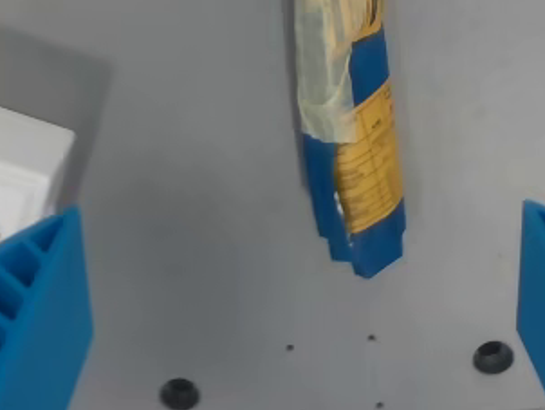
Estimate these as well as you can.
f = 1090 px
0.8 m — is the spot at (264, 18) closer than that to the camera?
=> Yep.
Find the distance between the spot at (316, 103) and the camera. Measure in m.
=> Roughly 0.398 m.
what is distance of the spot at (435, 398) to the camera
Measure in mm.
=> Roughly 489 mm.
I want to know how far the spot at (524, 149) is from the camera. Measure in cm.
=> Roughly 43.7 cm.
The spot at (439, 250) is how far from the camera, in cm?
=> Roughly 45.7 cm.
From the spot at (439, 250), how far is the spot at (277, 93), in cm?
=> Roughly 9.8 cm.
